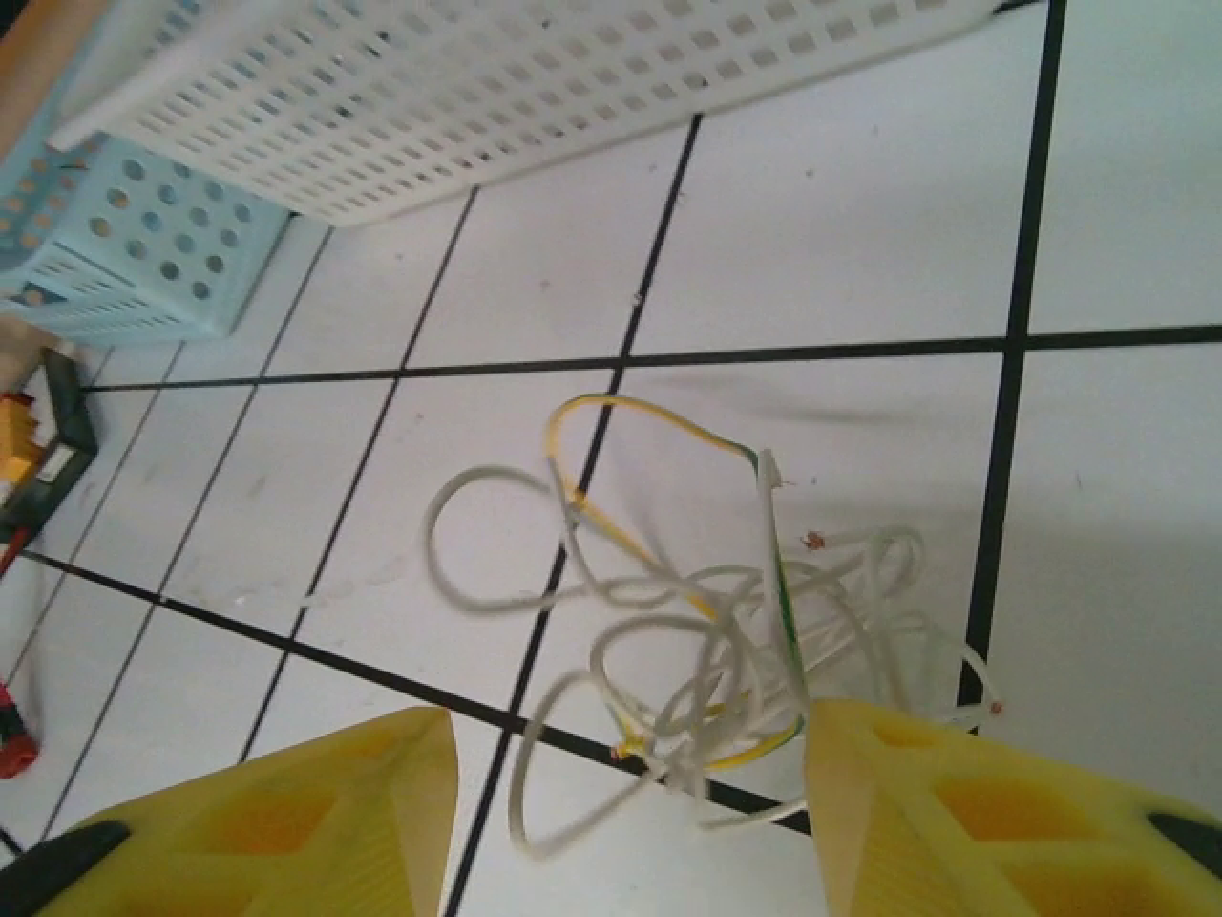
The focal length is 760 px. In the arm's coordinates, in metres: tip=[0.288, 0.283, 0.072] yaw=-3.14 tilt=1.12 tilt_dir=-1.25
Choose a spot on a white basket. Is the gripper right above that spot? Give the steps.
White basket: at (350, 109)
Going straight down, the gripper lands at: (812, 805)
Offset right in the image ~ -0.095 m
Offset up in the image ~ 0.204 m
Image right, in the arm's axes = (cos(yaw), sin(yaw)) = (cos(-3.14), sin(-3.14)) = (-1.000, -0.002)
Image up, in the arm's axes = (-sin(yaw), cos(yaw)) = (0.002, -1.000)
Move = offset right * image right + offset up * image up = -0.095 * (-1.000, -0.002) + 0.204 * (0.002, -1.000) = (0.095, -0.204) m
Target = tip + move = (0.288, 0.283) + (0.095, -0.204) = (0.383, 0.079) m
Length of the move = sqrt(0.095**2 + (-0.204)**2) = 0.225 m
Lined up (within 0.02 m)? 0.225 >= 0.02, so no
